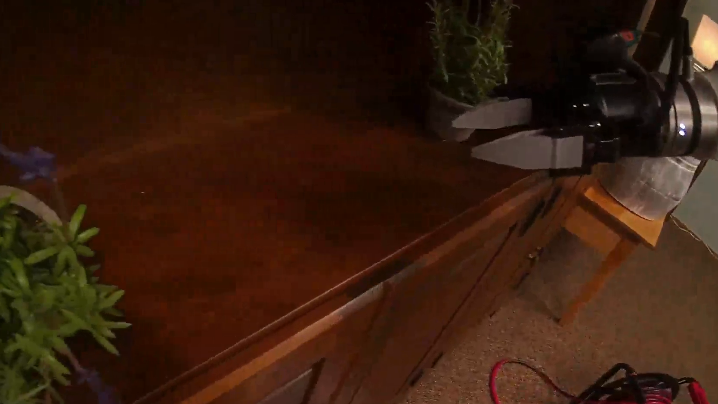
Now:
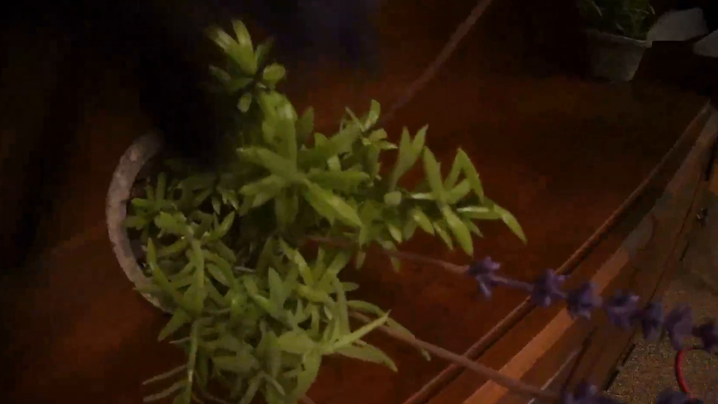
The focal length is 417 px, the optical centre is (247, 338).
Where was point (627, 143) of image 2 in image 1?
[405, 212]
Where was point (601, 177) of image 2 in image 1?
[356, 246]
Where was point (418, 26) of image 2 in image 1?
[275, 64]
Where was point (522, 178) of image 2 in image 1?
[290, 238]
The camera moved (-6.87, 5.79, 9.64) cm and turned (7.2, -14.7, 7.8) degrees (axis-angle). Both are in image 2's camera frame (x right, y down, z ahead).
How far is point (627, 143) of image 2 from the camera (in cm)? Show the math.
In image 1: (405, 212)
Lens distortion: too large to triangulate
Estimated depth ≈ 29.2 cm
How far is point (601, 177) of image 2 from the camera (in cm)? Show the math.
In image 1: (356, 246)
Lens distortion: too large to triangulate
Estimated depth ≈ 26.2 cm
